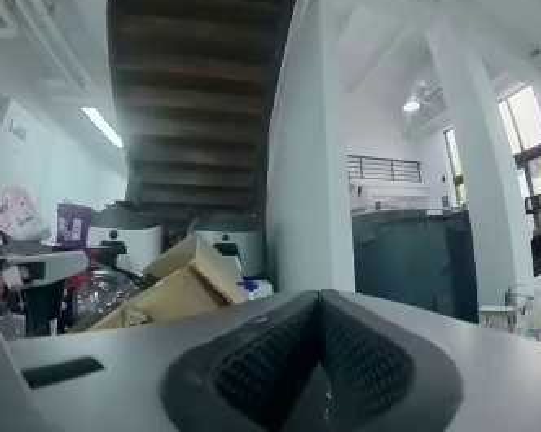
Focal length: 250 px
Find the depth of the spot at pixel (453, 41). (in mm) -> 1013 millimeters.
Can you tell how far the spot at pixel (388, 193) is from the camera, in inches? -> 237.8 inches.
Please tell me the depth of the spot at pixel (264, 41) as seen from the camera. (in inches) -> 61.1 inches.
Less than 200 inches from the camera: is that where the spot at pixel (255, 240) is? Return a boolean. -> True
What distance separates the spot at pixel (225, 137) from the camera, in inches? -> 85.1 inches.
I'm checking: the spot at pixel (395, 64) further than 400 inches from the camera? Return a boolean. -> False
